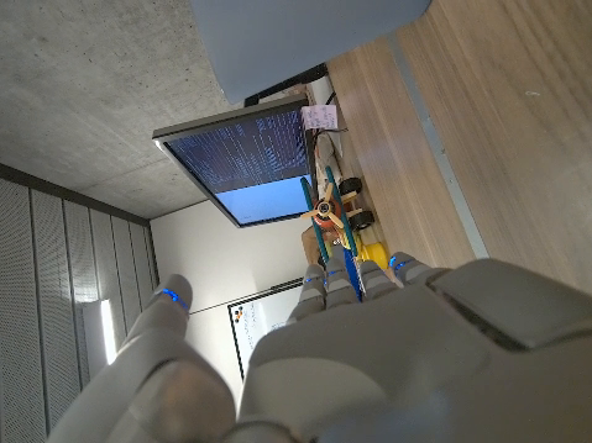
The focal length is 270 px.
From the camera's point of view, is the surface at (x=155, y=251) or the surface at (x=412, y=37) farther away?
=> The surface at (x=155, y=251)
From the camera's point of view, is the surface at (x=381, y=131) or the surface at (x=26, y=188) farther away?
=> The surface at (x=26, y=188)
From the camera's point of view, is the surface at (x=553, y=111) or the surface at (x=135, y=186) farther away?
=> The surface at (x=135, y=186)
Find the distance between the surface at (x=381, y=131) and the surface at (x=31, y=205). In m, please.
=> 1.95 m
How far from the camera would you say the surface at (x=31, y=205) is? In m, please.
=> 1.47 m
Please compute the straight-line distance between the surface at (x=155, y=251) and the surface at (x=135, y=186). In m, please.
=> 0.74 m
